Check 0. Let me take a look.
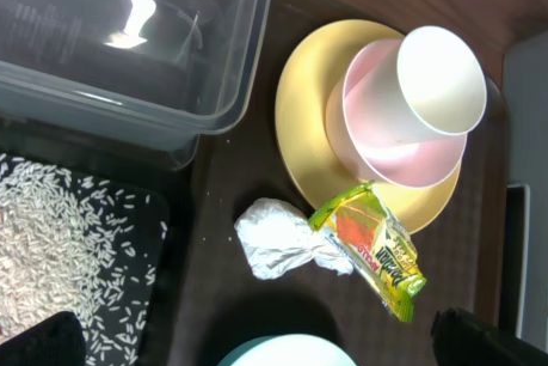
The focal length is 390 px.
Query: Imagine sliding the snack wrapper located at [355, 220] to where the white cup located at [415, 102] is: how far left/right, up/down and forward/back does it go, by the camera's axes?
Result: right: 0.038 metres, then up: 0.082 metres, then back: 0.013 metres
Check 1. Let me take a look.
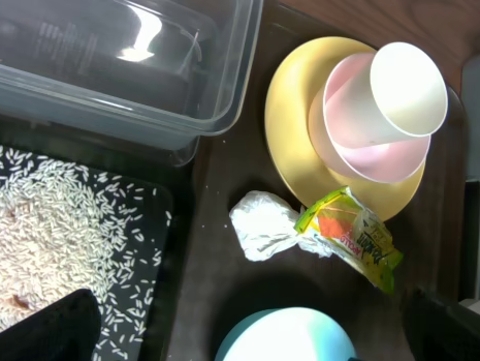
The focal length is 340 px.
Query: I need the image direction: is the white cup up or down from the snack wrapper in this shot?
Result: up
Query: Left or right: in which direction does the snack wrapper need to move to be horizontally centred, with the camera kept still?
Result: left
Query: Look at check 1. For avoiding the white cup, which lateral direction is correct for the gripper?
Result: left
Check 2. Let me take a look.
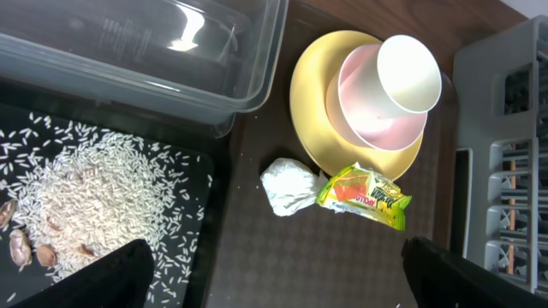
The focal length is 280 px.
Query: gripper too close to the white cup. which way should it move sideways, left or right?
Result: left
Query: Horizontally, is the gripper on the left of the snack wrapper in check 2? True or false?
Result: true
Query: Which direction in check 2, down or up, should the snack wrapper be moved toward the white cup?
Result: up
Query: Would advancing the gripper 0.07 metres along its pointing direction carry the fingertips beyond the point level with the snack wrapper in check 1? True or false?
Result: false
